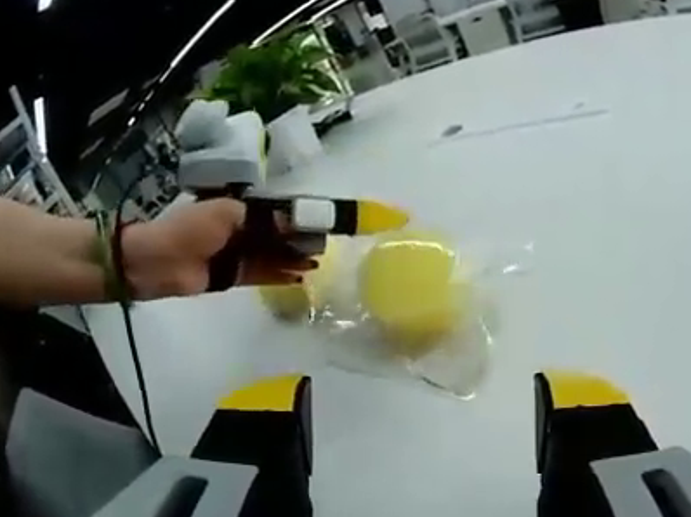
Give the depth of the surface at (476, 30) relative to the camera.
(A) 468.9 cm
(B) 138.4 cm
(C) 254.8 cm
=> C
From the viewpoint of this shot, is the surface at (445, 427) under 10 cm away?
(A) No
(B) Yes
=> A
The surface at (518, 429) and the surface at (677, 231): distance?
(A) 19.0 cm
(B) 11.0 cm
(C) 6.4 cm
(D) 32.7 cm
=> A
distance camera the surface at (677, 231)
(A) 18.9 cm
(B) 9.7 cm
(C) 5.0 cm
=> A
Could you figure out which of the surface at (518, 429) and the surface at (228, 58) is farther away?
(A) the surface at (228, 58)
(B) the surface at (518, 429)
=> A
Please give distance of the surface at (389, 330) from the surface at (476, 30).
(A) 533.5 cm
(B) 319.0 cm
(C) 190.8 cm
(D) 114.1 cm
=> B
